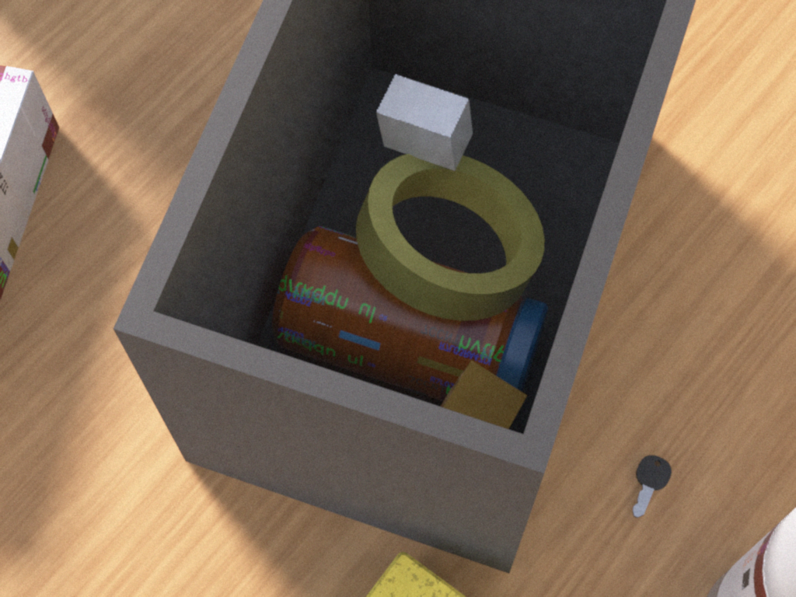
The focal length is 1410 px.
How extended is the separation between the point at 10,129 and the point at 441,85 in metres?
0.273

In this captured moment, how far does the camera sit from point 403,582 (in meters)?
0.761

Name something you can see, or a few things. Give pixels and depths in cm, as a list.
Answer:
- key [650, 480]: 81.8 cm

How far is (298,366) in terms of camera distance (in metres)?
0.616

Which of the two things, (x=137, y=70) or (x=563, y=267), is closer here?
(x=563, y=267)

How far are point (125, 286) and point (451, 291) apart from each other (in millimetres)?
233

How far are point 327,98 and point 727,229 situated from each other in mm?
264

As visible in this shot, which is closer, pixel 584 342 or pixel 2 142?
pixel 584 342

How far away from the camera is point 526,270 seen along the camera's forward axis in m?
0.770

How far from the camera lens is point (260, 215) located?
761 millimetres

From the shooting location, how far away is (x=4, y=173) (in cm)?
83.2

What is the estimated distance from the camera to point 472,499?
0.679 m

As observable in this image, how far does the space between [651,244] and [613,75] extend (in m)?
0.112

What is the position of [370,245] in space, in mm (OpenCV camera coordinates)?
(-15, -29, 761)

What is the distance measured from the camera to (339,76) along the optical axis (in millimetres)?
840

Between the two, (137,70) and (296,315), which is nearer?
(296,315)

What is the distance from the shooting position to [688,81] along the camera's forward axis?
0.922 meters

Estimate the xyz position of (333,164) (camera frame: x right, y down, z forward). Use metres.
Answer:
(-0.041, -0.086, 0.897)
